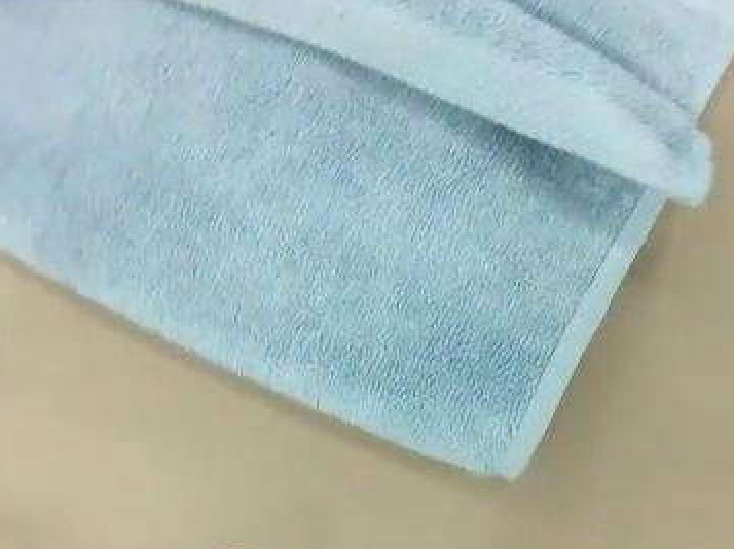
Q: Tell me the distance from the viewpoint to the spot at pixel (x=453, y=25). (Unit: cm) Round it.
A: 21
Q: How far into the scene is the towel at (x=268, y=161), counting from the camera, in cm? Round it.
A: 23
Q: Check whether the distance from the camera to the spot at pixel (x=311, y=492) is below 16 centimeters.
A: no
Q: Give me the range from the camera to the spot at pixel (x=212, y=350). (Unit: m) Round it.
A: 0.24
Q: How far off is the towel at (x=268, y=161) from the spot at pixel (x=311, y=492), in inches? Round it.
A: 4
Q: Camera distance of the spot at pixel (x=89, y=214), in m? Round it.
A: 0.24
